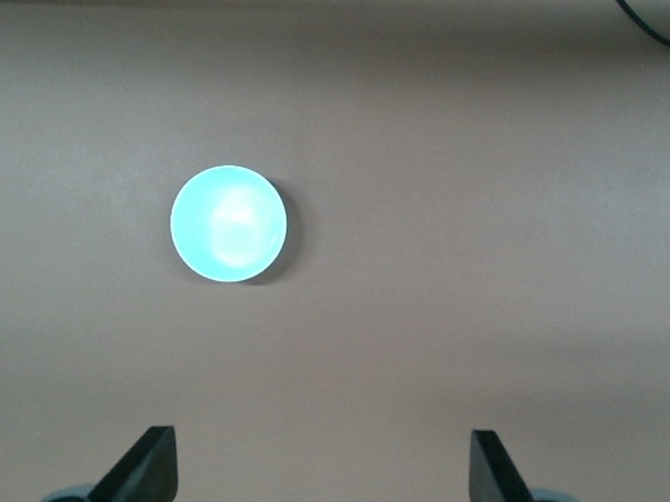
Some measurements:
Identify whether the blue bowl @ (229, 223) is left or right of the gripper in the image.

left

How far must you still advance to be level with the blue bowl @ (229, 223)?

39.8 cm

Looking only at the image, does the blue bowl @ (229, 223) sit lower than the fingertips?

no

